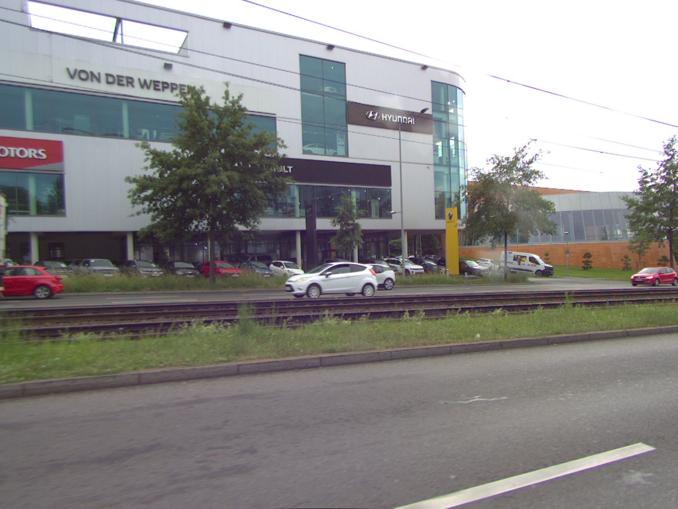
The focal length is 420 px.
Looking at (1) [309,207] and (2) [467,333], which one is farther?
(1) [309,207]

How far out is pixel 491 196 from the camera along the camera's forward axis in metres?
34.5

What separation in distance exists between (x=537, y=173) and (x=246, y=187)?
2471 cm

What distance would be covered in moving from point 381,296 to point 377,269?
7.53 feet

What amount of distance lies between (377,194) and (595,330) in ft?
153

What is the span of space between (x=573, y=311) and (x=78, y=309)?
1273 cm

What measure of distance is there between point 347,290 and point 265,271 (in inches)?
616

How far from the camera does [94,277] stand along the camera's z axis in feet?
70.8

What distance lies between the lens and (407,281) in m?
29.7

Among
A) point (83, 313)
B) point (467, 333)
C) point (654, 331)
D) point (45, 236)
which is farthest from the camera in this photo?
point (45, 236)

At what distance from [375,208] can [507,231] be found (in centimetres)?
1808

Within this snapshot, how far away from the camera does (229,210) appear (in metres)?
23.5

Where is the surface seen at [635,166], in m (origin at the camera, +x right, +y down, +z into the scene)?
(32.51, -9.30, 46.76)

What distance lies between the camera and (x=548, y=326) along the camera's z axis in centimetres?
815

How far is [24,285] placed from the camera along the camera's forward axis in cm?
1709

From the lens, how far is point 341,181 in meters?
39.7

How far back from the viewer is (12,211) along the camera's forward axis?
14.1 metres

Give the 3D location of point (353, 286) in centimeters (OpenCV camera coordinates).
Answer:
(58, 125, 1715)

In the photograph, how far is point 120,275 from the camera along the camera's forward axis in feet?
72.4

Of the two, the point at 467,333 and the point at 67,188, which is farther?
the point at 67,188

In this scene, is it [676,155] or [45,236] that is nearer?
[45,236]

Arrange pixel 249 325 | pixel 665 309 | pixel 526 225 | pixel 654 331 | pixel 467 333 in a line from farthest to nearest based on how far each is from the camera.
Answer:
pixel 526 225
pixel 665 309
pixel 654 331
pixel 467 333
pixel 249 325

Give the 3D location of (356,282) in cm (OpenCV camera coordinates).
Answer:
(70, 111, 1723)
